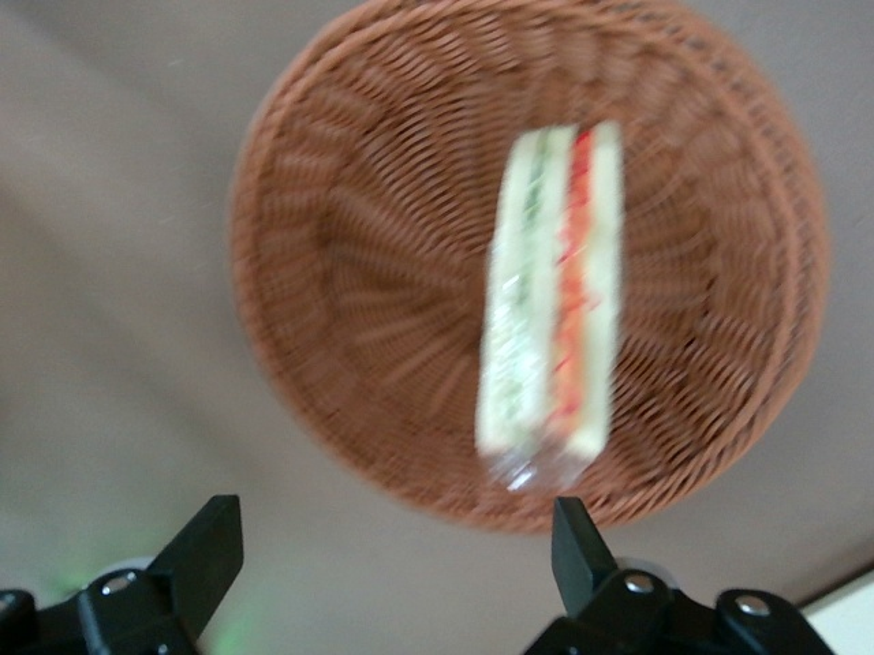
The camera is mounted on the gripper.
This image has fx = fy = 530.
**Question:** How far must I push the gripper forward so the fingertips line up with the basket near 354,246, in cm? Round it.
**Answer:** 17 centimeters

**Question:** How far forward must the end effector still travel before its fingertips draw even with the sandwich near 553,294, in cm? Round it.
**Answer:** 6 centimeters

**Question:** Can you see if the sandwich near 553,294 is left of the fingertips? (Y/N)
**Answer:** N

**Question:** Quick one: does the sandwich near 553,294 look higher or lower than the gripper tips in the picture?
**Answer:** higher

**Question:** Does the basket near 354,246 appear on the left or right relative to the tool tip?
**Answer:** left

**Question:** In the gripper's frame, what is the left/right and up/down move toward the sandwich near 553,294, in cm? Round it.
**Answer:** right: 6 centimeters / up: 6 centimeters

